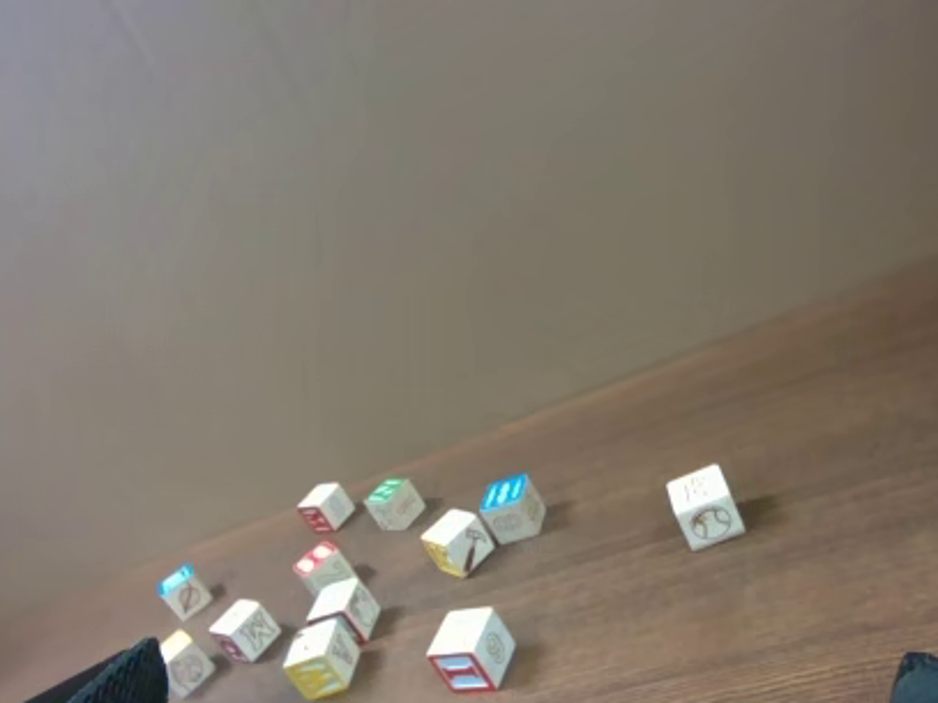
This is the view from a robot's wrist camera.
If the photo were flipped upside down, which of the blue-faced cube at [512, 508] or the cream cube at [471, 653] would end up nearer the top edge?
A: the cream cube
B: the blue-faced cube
A
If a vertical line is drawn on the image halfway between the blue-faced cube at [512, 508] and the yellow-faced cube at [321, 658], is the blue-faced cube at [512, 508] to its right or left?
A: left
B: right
B
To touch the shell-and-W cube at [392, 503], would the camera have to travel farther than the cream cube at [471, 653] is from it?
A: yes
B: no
A
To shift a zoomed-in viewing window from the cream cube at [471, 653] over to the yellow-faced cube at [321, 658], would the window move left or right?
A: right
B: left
B
